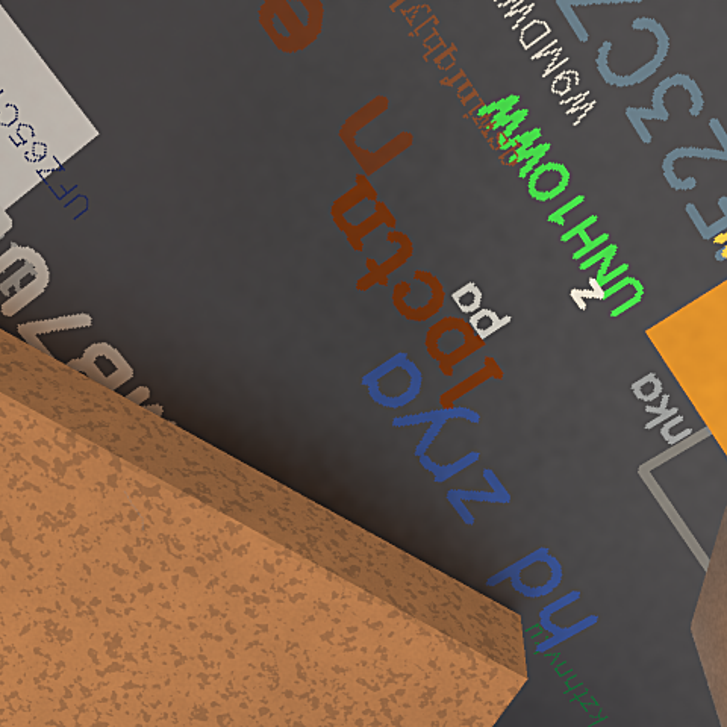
(1) how far till the fingertips are even with the spot at (118, 85)
In centimetres, please. A rough figure will do.
Solution: 10
(2) left or right of the jaws: the box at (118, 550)
Solution: left
(3) Which one's closer to my fingers, the spot at (373, 521) or the spot at (677, 55)?
Solution: spot at (373, 521)
(4) Robot, how far forward along the approach axis is the box from your fingertips (centimetres)? A rough figure will do.
Solution: 5
(5) Relative to my gripper, is the spot at (118, 85) on the left or the right?
Solution: left
